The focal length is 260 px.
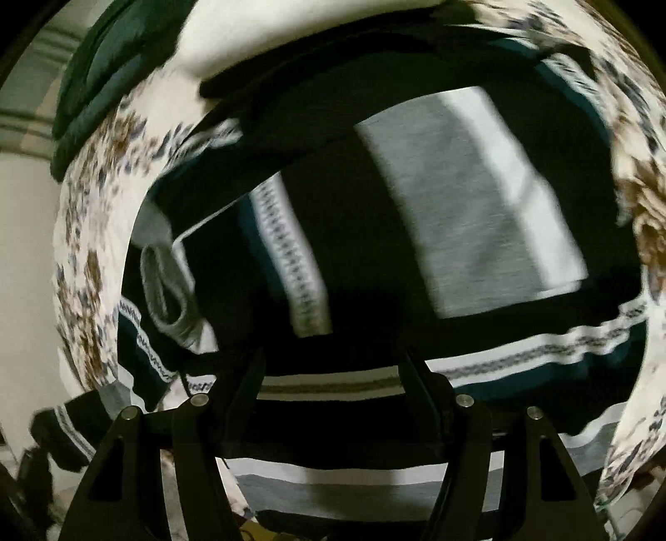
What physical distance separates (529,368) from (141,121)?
22.98 inches

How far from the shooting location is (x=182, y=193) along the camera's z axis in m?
0.215

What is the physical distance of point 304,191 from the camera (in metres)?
0.168

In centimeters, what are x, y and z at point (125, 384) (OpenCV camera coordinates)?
(-31.7, 15.8, 27.9)

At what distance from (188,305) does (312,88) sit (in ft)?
0.676

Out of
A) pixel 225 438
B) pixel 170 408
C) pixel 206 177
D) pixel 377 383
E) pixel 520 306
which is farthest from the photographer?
pixel 170 408

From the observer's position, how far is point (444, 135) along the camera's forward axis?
0.454 ft

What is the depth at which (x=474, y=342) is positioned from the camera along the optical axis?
0.136m

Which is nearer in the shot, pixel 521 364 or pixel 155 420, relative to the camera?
pixel 155 420

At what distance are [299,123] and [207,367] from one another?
0.225m

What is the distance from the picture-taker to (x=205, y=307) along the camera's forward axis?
19.7cm

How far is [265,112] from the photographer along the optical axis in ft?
0.599

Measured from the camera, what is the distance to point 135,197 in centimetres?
26.8

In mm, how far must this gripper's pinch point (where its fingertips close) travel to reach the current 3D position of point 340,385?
54

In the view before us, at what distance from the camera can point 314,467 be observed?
0.191 meters

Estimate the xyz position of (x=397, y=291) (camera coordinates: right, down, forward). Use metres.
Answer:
(0.041, 0.005, 0.151)

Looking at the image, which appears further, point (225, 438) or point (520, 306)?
point (520, 306)

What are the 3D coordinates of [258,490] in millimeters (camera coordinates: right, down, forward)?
(-84, 245, 219)

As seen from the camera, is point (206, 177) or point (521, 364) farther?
point (206, 177)

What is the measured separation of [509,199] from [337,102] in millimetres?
142

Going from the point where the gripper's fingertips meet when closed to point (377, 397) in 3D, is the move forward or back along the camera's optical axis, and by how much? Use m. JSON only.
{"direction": "forward", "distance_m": 0.033}

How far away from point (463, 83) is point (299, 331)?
224 millimetres

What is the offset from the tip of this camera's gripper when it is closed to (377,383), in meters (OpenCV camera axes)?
(0.031, 0.031, 0.031)

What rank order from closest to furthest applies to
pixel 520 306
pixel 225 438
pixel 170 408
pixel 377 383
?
1. pixel 225 438
2. pixel 520 306
3. pixel 377 383
4. pixel 170 408

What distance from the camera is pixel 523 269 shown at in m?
0.119

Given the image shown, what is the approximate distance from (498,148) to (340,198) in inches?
4.55

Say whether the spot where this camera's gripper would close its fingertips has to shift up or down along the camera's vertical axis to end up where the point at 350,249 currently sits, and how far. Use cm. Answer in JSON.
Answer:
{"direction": "up", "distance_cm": 5.7}
